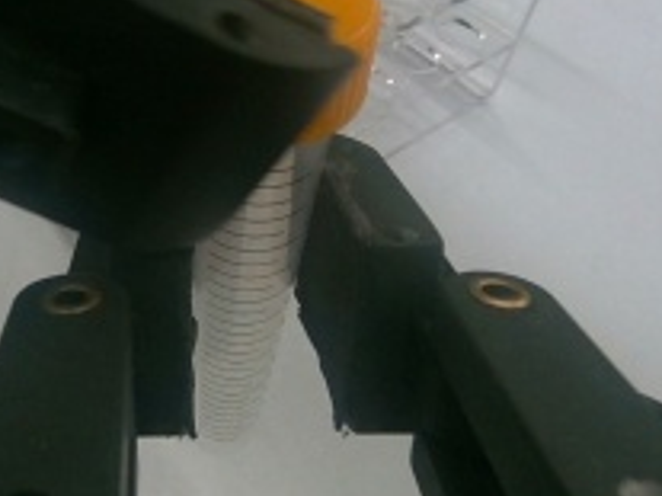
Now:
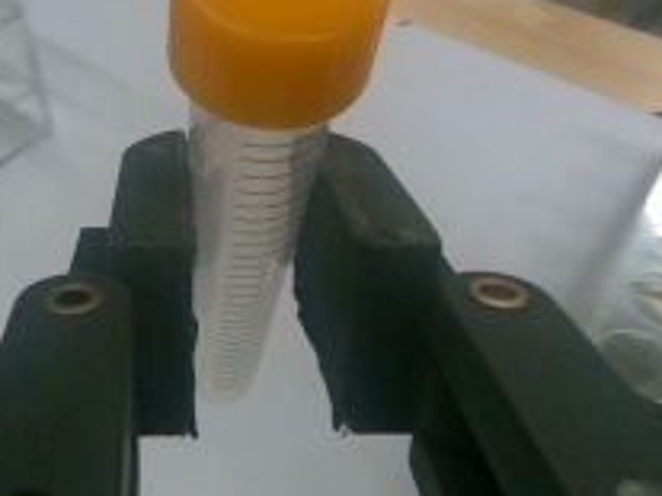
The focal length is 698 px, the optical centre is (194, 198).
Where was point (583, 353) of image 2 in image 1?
on the gripper
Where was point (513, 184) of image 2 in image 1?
out of view
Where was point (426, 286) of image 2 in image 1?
on the gripper
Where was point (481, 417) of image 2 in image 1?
on the gripper
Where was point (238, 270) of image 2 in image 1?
moved
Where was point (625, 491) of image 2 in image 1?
on the gripper
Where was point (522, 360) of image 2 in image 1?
on the gripper
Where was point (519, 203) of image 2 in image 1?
out of view
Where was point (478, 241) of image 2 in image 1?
out of view
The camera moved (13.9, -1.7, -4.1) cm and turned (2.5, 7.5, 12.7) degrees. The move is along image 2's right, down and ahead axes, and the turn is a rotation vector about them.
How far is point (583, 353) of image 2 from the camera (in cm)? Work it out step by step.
In image 1: it moves with the camera, so can't triangulate
Depth ≈ 6.4 cm
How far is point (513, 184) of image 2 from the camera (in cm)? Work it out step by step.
In image 1: out of view, so can't triangulate
Depth ≈ 30.3 cm
